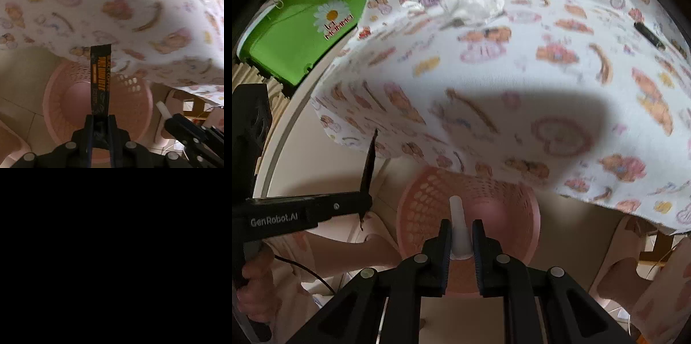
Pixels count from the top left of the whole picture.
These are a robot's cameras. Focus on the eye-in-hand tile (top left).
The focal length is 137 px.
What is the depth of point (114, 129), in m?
0.098
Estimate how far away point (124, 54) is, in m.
0.178
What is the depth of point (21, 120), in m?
0.406
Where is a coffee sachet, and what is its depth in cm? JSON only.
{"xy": [100, 80], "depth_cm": 11.7}
